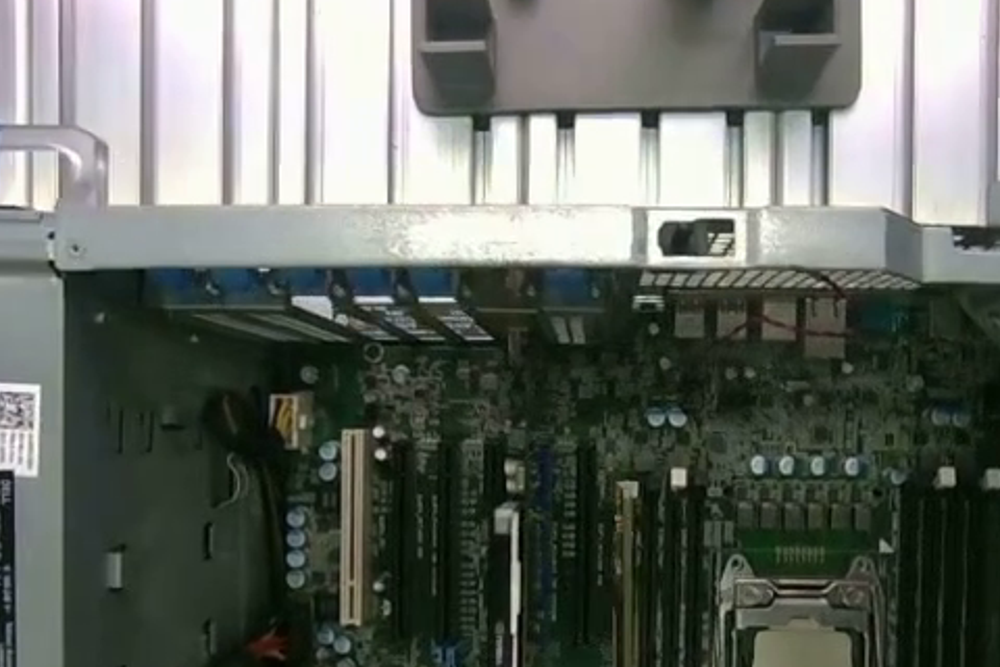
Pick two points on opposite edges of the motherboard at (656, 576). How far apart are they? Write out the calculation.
Actual size ≈ 31.2 cm
Edge pixels: (288, 576), (992, 576)
Size in pixels = 992 - 288 = 704 px
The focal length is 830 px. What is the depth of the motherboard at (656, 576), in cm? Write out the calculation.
Distance = focal length · actual size / size in pixels = 830 · 31.2 / 704 = 36.8 cm
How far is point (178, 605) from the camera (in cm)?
29.3
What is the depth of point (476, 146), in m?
0.389
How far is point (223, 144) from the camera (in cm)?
39.0
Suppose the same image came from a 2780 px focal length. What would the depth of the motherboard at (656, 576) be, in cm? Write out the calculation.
Distance = focal length · actual size / size in pixels = 2780 · 31.2 / 704 = 123.2 cm
